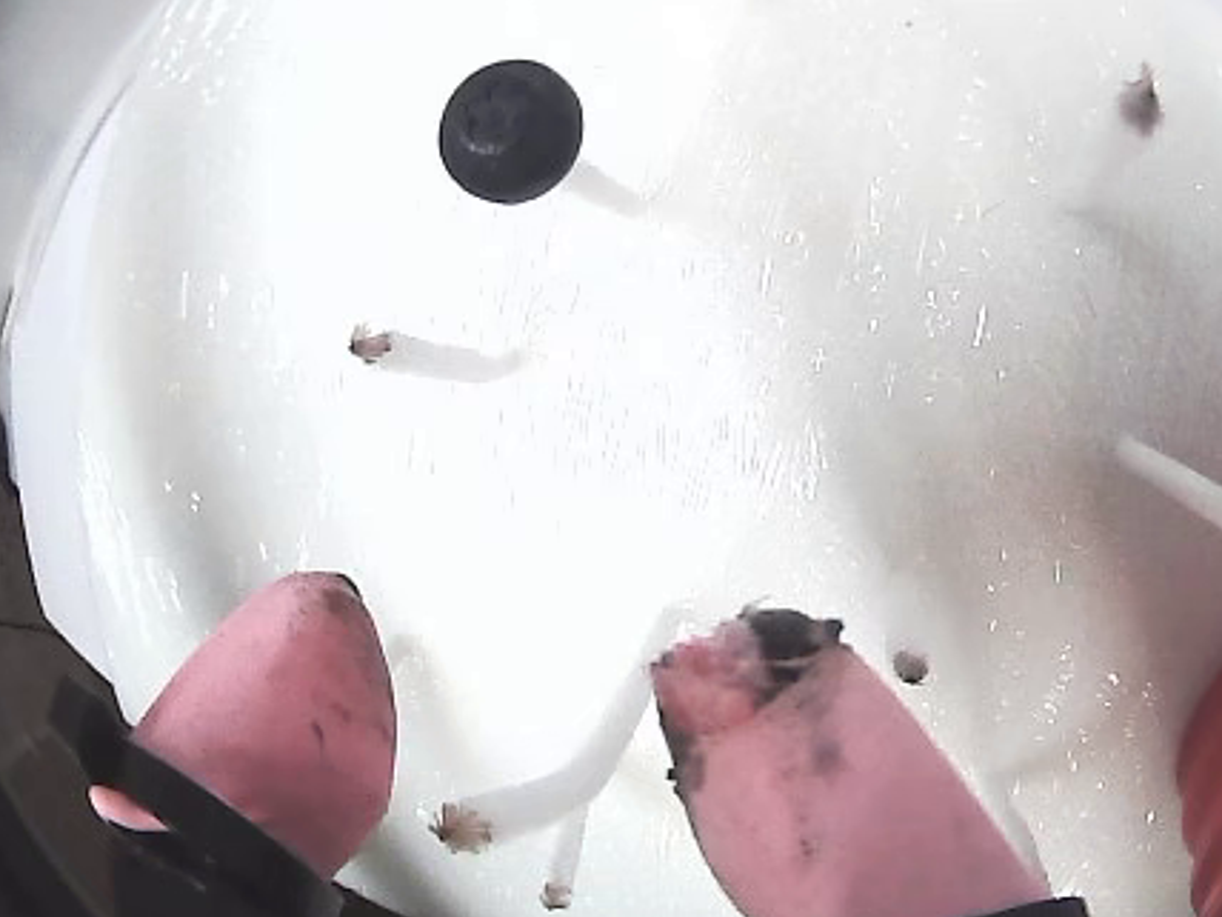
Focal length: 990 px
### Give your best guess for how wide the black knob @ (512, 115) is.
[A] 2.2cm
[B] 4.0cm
[A]

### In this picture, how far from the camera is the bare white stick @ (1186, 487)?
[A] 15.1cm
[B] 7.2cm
[A]

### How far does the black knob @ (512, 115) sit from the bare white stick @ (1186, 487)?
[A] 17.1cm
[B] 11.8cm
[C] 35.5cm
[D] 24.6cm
[B]

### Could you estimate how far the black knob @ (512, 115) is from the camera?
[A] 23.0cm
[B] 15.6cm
[B]

